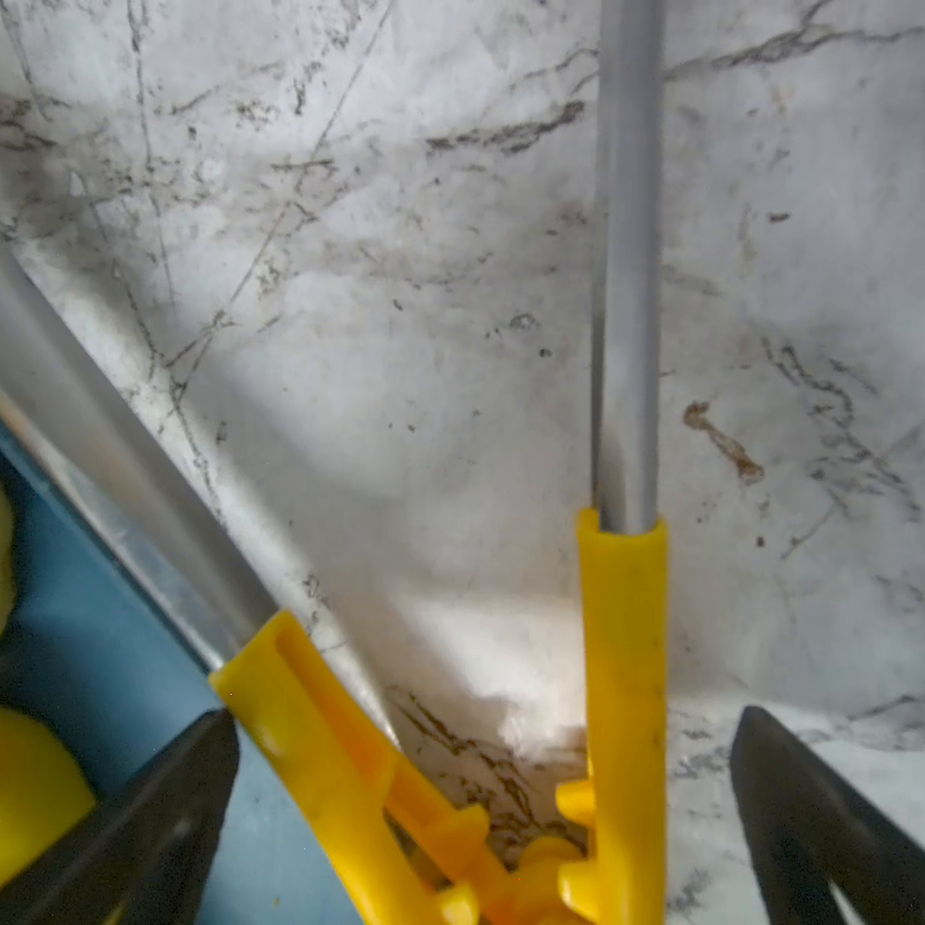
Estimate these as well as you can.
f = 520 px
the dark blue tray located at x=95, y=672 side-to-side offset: Left by 9.2 centimeters.
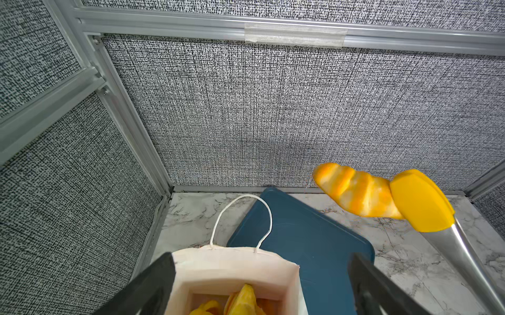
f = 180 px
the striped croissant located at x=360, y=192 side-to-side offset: Right by 13.3 centimeters.
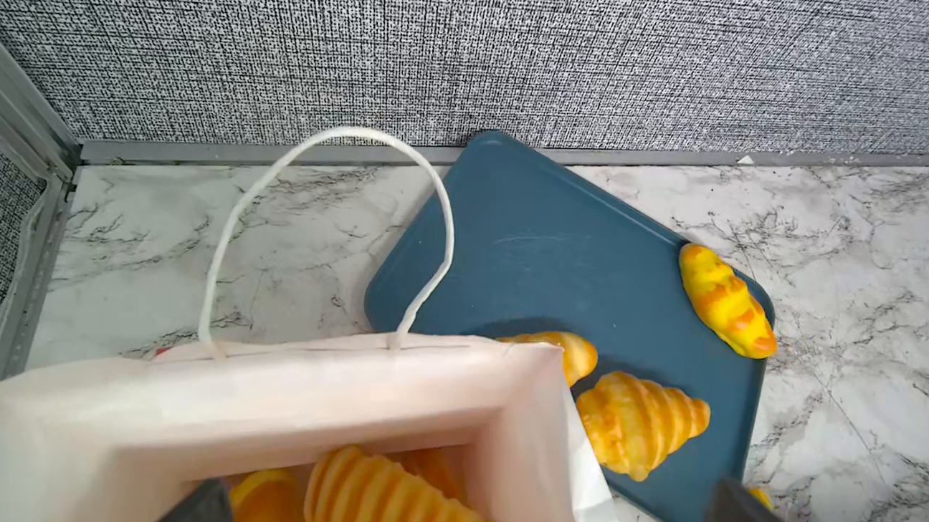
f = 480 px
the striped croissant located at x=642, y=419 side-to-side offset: Right by 15.1 centimeters.
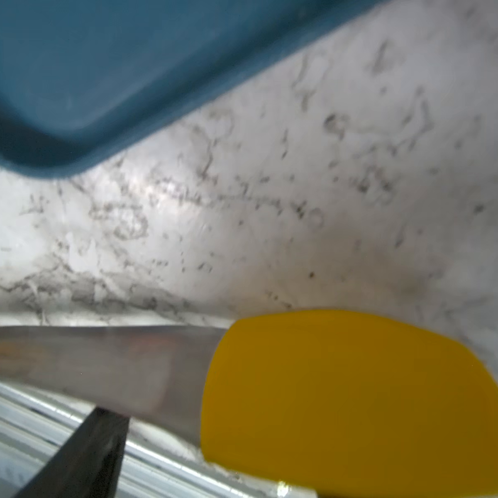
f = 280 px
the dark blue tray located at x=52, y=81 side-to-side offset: Left by 4.5 centimeters.
